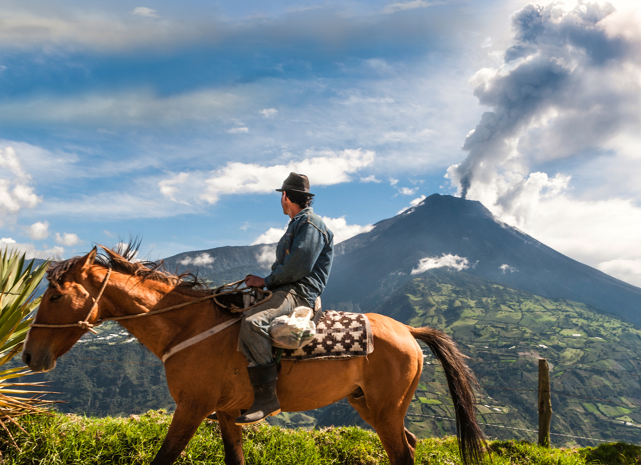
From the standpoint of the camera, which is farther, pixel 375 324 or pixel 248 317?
pixel 375 324

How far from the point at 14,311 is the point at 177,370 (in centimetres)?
327

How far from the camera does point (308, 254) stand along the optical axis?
11.3ft

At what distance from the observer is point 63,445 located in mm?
4297

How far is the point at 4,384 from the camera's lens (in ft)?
16.4

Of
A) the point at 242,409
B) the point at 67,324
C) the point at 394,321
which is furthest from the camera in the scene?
the point at 394,321

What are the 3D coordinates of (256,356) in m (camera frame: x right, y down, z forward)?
(-0.53, 1.05, 3.22)

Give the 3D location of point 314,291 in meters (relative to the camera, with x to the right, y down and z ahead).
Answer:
(-0.05, 0.58, 3.74)

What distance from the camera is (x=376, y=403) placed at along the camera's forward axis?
12.5ft

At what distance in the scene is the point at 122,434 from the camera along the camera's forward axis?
181 inches

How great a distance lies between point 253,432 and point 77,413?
2.44 metres

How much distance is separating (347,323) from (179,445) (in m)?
1.74

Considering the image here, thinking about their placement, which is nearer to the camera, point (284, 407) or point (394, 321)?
point (284, 407)

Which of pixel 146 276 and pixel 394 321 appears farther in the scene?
pixel 394 321

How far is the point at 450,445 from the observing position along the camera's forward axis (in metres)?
5.42

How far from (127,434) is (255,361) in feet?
8.20

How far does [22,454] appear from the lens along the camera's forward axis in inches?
165

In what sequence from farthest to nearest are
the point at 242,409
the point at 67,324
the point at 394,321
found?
the point at 394,321, the point at 242,409, the point at 67,324

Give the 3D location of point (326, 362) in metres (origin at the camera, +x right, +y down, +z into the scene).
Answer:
(0.07, 1.23, 3.58)

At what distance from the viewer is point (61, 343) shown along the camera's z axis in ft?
10.1

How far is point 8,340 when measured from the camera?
5.03 meters

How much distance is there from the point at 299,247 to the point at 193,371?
4.46ft

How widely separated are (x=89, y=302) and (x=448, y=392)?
3917mm
